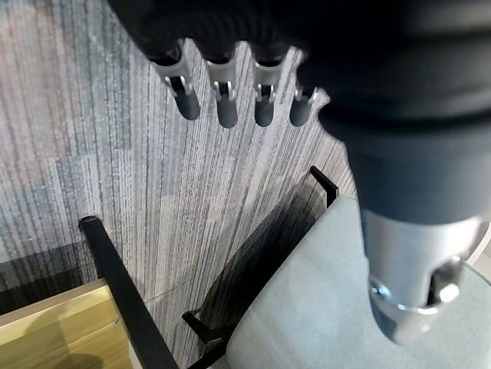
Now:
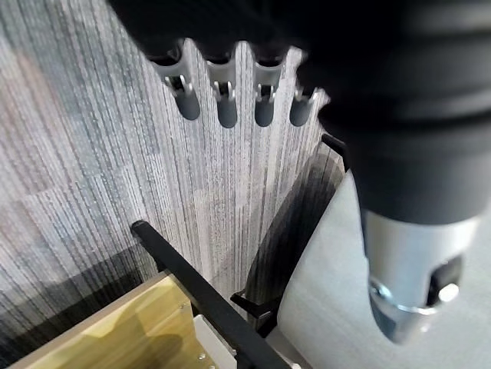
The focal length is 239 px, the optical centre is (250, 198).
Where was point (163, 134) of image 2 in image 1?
[139, 130]
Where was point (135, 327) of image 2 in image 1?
[54, 335]
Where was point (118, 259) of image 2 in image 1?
[58, 253]
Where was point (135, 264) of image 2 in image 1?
[77, 263]
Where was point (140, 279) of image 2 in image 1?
[80, 280]
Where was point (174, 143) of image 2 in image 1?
[150, 142]
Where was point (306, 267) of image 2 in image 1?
[267, 299]
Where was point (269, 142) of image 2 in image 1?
[256, 162]
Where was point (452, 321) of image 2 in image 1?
out of view
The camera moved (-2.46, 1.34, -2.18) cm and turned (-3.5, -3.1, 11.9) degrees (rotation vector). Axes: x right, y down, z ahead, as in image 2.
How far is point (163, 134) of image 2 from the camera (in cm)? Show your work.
Match in image 1: (139, 130)
Lens distortion: small
With the camera's turn undone = (139, 130) rotated by (3.5, 3.1, -11.9) degrees = (140, 139)
Disparity in x = 140 - 163 = -23 px
Pixels from centre = 140 - 250 = -110 px
Depth = (focal length * move right - pixels from centre * move ahead) / disparity = (239 * (-2.46) - (-110) * (-2.18)) / (-23) = (-587.94 - 239.8) / (-23) = -827.74 / (-23) = 36.0 cm
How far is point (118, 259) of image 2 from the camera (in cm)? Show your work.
Match in image 1: (58, 253)
Lens distortion: small
With the camera's turn undone = (58, 253) rotated by (3.5, 3.1, -11.9) degrees = (94, 271)
Disparity in x = 94 - 118 = -24 px
Pixels from centre = 94 - 250 = -156 px
Depth = (focal length * move right - pixels from centre * move ahead) / disparity = (239 * (-2.46) - (-156) * (-2.18)) / (-24) = (-587.94 - 340.08) / (-24) = -928.02 / (-24) = 38.7 cm
